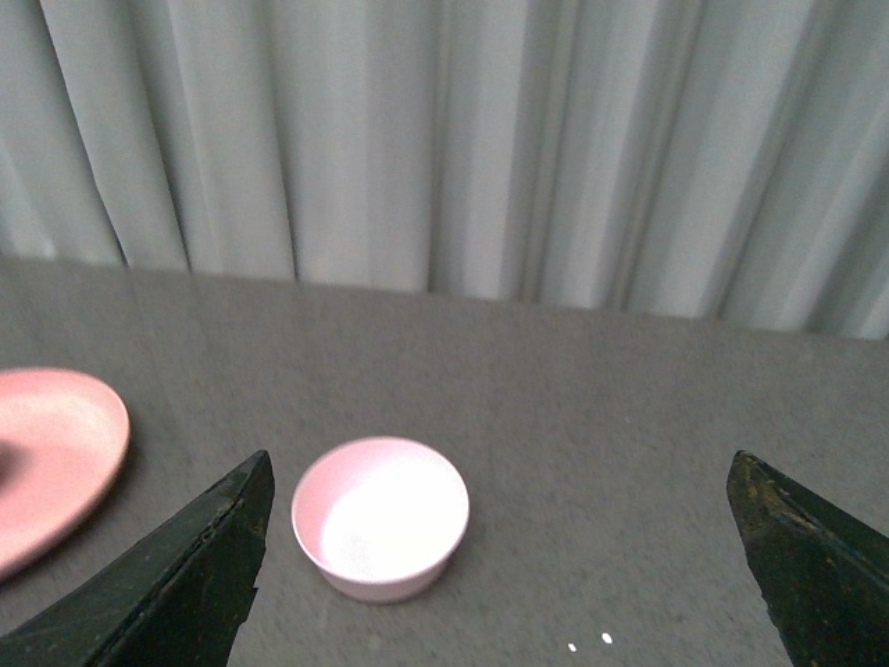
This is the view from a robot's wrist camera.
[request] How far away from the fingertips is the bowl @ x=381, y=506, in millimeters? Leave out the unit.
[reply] 353
